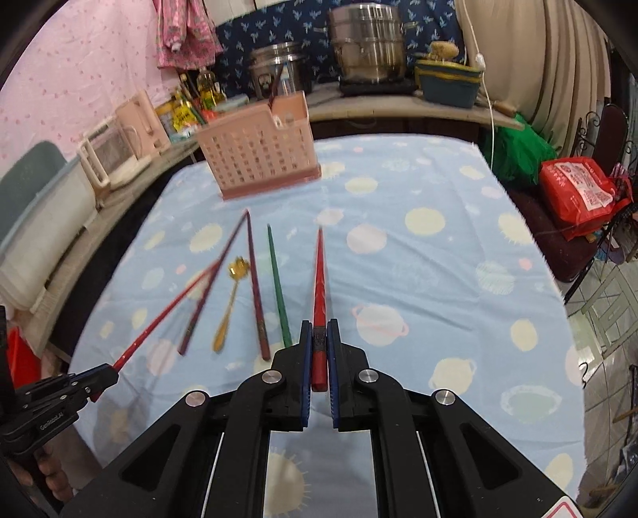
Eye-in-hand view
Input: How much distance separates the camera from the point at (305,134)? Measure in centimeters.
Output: It's about 34.2 cm away.
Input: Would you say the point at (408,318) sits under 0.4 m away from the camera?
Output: yes
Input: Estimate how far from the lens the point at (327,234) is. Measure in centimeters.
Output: The depth is 30.2 cm.
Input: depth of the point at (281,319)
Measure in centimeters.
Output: That's 23.3 cm.
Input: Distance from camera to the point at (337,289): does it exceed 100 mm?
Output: yes
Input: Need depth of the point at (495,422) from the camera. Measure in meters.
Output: It's roughly 0.131 m from the lens.
